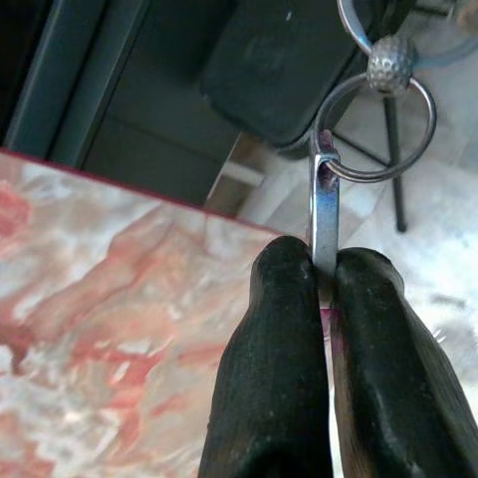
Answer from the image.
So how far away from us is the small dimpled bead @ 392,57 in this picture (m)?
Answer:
0.093 metres
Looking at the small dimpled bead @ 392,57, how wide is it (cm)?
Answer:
1.1 centimetres
